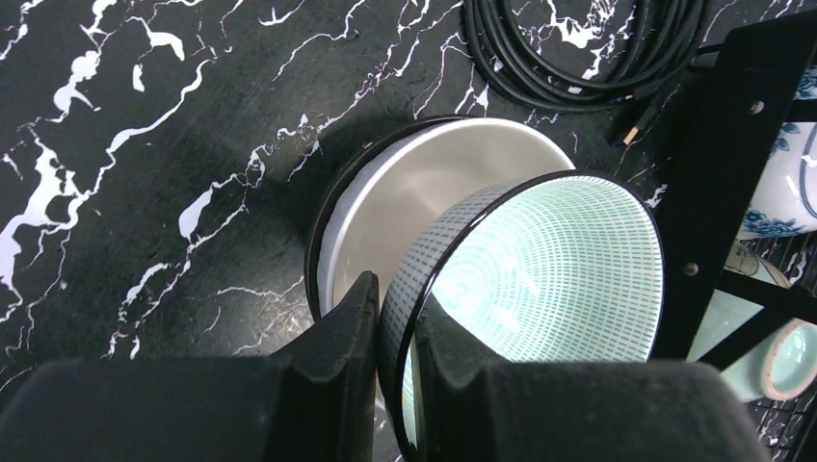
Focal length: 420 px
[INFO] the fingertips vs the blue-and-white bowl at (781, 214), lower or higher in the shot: lower
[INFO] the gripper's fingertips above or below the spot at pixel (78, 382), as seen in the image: above
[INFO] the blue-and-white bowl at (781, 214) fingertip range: 252 millimetres
